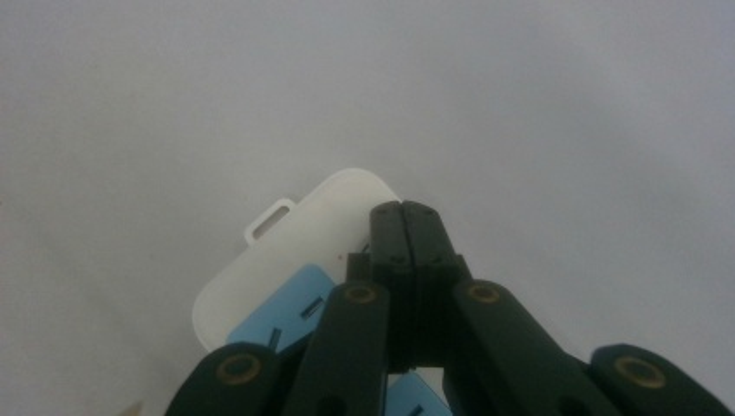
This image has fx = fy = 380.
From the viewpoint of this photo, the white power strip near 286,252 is eleven centimetres away.
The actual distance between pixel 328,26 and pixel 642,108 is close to thirteen centimetres.
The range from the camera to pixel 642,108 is sixteen centimetres.
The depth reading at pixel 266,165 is fourteen centimetres.
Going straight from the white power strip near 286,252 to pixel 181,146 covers six centimetres.
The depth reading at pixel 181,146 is fourteen centimetres.
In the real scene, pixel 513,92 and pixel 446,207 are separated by five centimetres, point to point.
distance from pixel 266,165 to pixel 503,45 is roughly eleven centimetres
